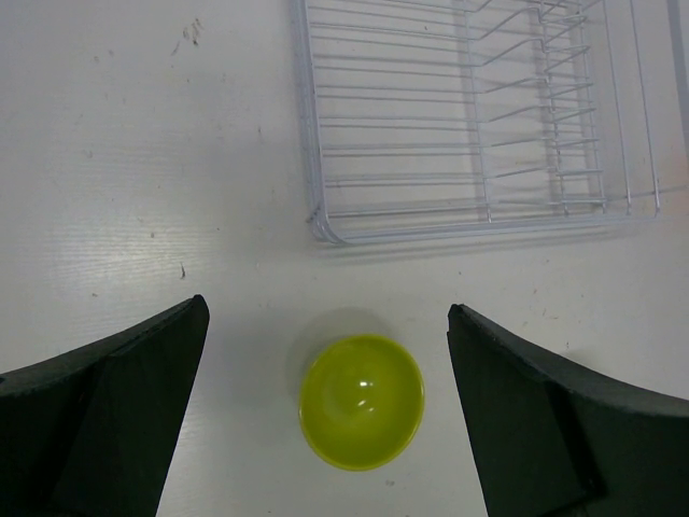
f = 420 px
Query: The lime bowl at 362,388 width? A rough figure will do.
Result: 0.11 meters, roughly.
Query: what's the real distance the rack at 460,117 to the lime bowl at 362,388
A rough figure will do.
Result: Roughly 0.31 meters in a straight line.
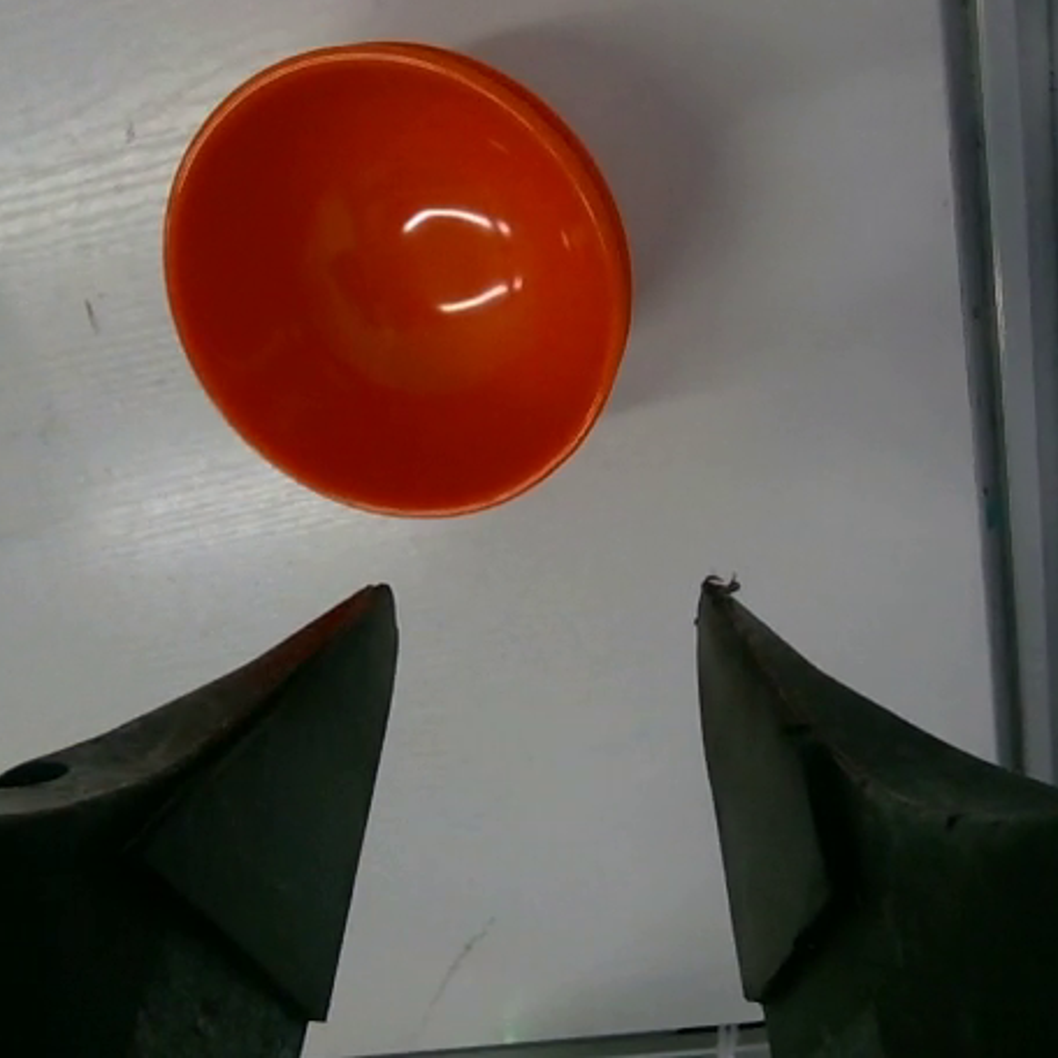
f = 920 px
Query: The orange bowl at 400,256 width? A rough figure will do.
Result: 0.11 meters, roughly.
